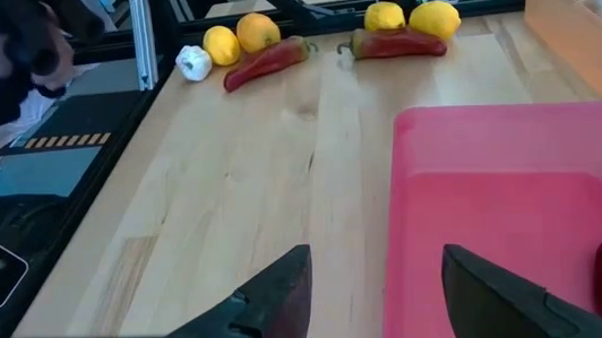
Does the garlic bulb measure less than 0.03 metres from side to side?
no
